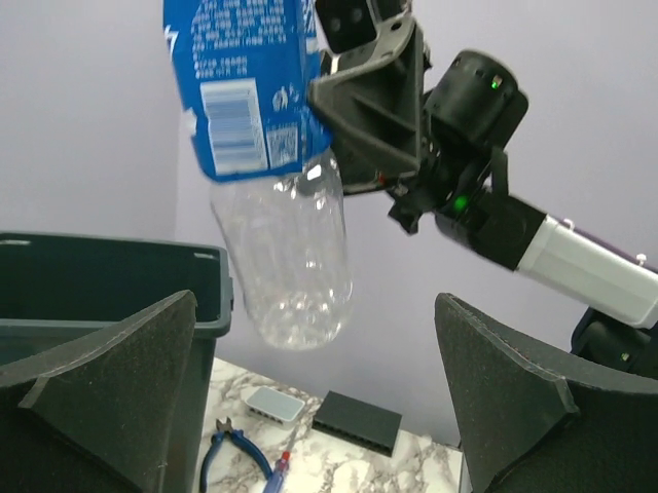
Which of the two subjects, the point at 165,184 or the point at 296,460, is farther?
the point at 165,184

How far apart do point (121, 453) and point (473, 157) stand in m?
0.299

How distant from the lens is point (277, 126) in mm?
156

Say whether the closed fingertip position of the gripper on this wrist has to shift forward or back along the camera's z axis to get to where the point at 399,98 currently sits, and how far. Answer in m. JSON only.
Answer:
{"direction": "forward", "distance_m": 0.083}

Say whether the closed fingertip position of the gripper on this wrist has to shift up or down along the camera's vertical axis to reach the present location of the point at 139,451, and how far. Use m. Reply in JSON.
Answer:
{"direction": "down", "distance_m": 0.035}

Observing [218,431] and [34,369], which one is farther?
[218,431]

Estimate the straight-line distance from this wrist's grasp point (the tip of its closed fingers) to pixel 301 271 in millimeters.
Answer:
36

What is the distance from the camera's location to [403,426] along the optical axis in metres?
0.853

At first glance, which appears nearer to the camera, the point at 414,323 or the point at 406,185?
the point at 406,185

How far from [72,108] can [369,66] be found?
65.9cm

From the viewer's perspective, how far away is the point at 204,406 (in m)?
0.433

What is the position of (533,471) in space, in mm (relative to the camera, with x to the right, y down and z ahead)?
(39, 43, 78)

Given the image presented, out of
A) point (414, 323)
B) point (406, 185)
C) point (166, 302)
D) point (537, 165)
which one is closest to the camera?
point (166, 302)

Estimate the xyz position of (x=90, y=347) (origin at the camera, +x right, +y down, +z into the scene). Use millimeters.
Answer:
(-56, 22, 93)

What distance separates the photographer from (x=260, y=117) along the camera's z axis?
0.153 metres

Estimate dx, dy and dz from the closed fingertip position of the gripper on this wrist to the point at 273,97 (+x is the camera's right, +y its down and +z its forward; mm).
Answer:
(-15, -77, 3)

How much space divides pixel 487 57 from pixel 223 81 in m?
0.228

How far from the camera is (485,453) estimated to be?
10.2 cm

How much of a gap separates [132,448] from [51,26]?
2.436ft

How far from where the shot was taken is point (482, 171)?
1.039 ft

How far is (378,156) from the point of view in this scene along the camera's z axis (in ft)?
0.681

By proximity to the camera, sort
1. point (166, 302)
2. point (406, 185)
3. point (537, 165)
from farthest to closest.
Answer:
point (537, 165) > point (406, 185) > point (166, 302)

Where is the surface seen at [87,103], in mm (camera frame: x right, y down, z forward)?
(-422, -256, 687)

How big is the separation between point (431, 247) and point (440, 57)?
1.097 ft

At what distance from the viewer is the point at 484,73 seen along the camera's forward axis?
11.51 inches

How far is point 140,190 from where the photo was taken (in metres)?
0.843

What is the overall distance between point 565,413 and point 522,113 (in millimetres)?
298
